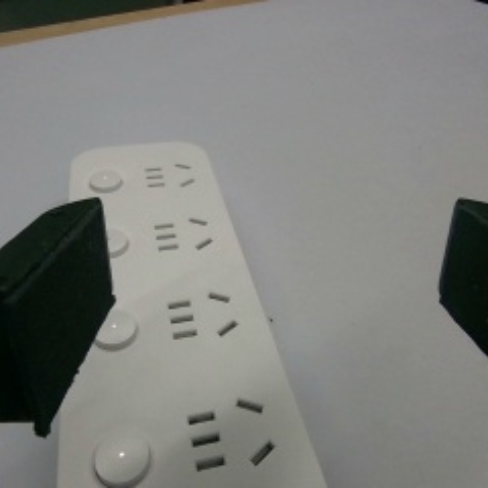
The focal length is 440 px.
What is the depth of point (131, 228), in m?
0.187
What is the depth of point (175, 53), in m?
0.420
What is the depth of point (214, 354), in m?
0.144
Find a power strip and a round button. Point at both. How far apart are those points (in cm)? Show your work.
Power strip: pixel (181, 413), depth: about 12.9 cm
Round button: pixel (120, 454), depth: about 11.9 cm
Offset in the image plane: about 1.7 cm
Depth offset = 12.9 - 11.9 = 1.0 cm
Straight-line distance = sqrt(offset in the image plane^2 + depth offset^2) = sqrt(1.7^2 + 1.0^2) = 2.0 cm
